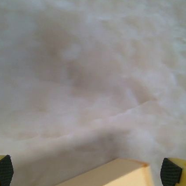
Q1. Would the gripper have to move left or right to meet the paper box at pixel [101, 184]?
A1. right

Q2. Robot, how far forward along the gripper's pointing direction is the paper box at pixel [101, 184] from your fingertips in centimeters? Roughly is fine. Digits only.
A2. 3

